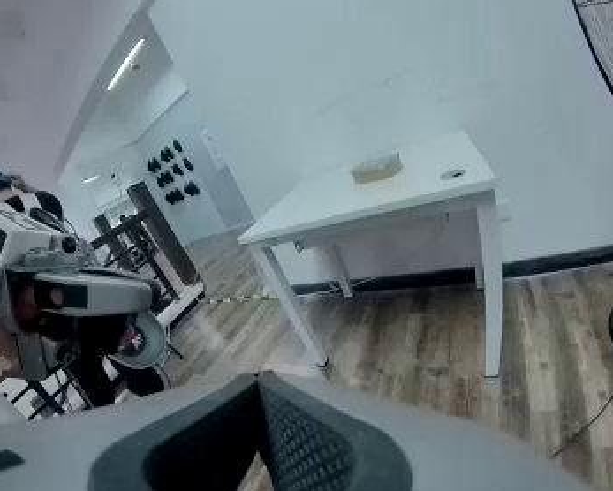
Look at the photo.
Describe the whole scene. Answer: This is a tilted view of an indoor room with white walls, where a white table holding a small tan object stands against a wall. Robotic-looking equipment is on the left, and behind it are a dark frame and a group of dark objects on the far wall. The gripper's dark, textured fingers are at the bottom of the view.
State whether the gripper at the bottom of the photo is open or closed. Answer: The gripper looks closed, with its finger tips meeting.
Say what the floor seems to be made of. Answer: The floor seems to be made of wood or wood-look planks.
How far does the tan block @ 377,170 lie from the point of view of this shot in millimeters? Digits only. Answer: 858
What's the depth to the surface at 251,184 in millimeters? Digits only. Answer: 1568
